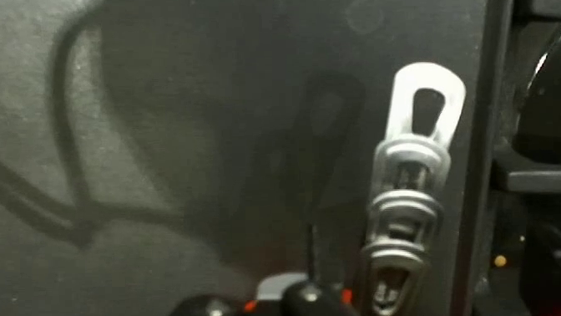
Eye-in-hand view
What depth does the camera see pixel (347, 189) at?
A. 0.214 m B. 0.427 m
A
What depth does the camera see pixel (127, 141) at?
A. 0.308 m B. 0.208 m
B
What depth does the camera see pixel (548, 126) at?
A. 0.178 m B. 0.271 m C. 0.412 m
B
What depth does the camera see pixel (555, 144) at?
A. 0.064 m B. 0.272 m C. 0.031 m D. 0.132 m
B
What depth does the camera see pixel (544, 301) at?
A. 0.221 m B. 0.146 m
B
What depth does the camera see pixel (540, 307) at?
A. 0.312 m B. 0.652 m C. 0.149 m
C
